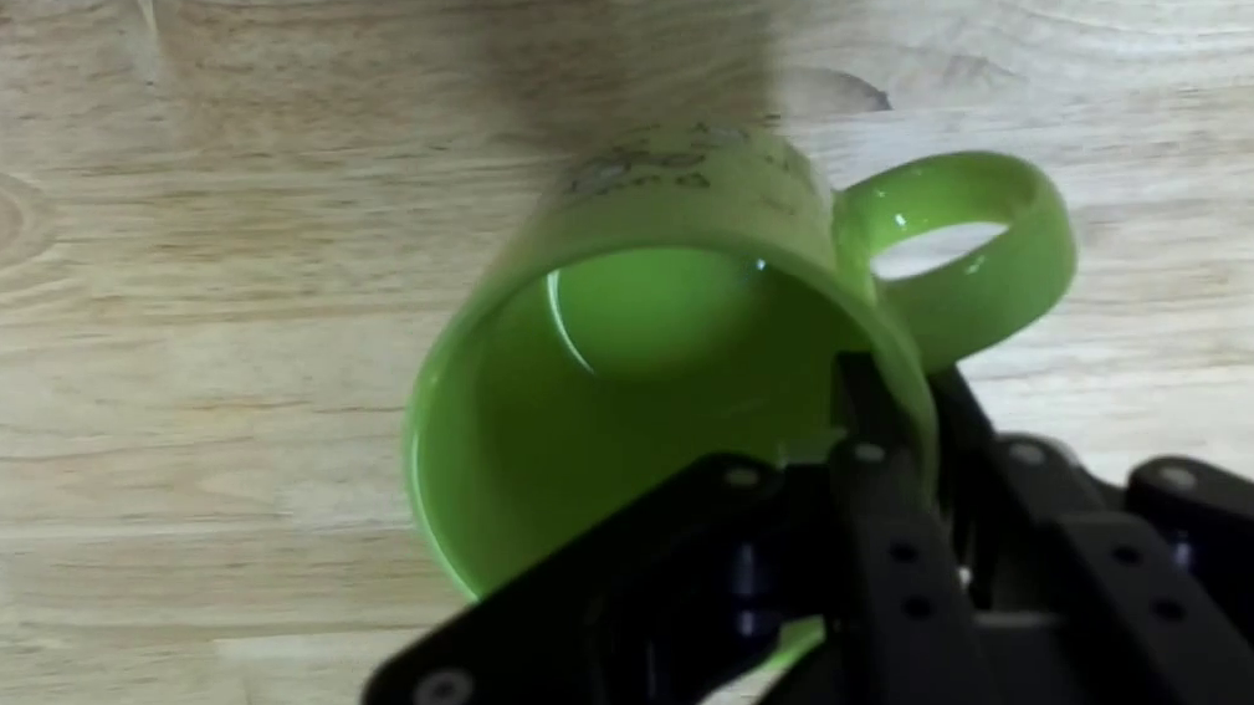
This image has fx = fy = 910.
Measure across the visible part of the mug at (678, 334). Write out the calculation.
True span: about 12.5 cm
Edge pixels: (411, 398), (1073, 242)
Apparent span = sqrt((1073 - 411)^2 + (398 - 242)^2) = 680 px
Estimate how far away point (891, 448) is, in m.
0.130
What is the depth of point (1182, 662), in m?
0.080
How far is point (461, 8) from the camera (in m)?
0.276
